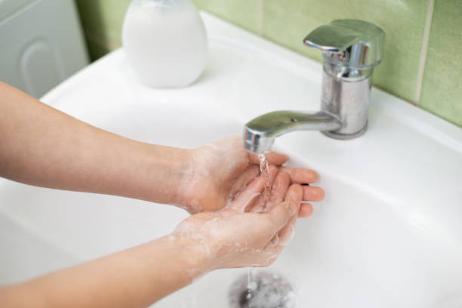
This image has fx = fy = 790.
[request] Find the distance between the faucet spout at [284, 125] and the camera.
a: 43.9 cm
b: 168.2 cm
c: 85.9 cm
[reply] c
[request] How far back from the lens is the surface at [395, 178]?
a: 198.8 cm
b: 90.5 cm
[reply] b
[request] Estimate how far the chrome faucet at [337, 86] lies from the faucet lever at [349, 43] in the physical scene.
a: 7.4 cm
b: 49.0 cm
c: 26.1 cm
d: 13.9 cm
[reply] a
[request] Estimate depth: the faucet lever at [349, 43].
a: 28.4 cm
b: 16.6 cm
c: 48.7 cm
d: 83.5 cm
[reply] d
